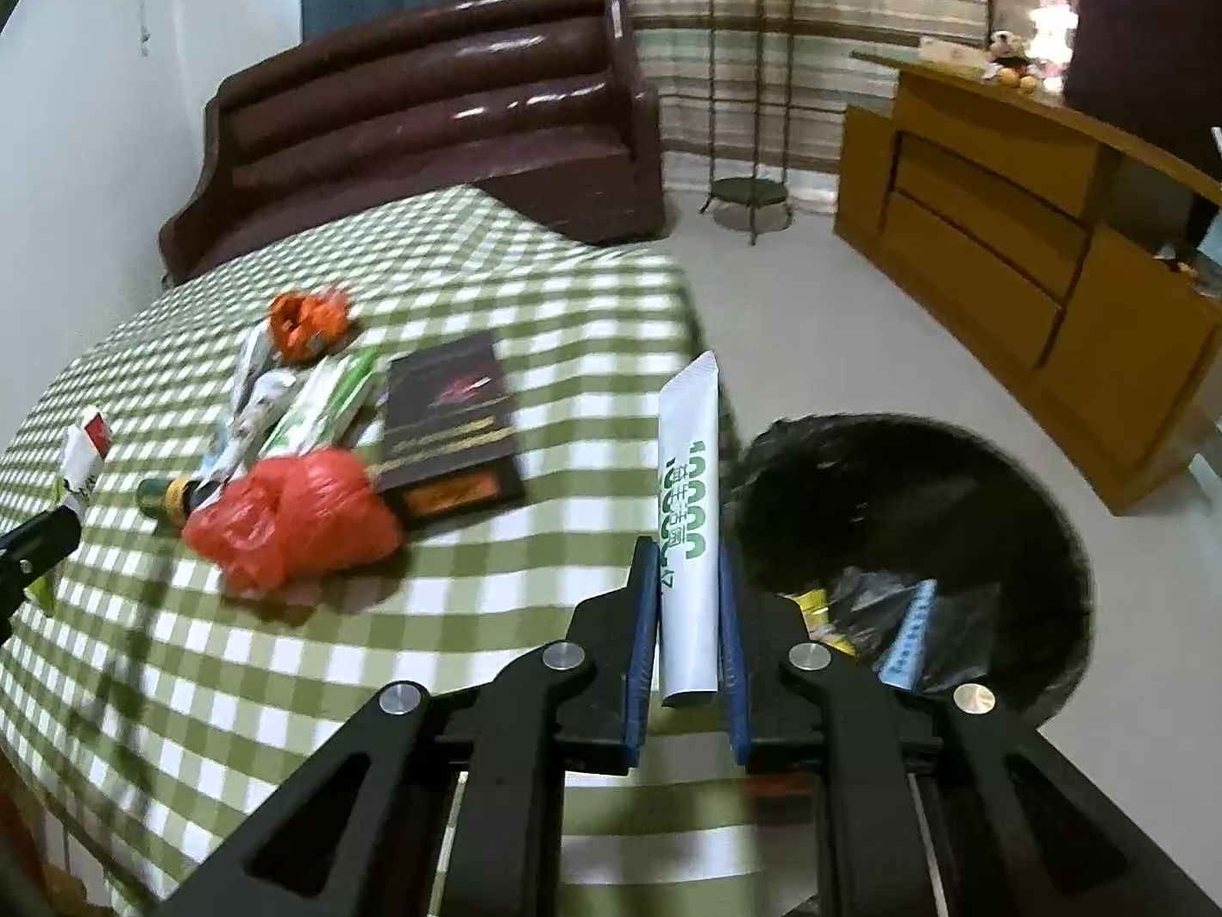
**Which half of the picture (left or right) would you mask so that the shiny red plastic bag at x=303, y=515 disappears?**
left

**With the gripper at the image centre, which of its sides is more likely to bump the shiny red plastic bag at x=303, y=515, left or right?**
left

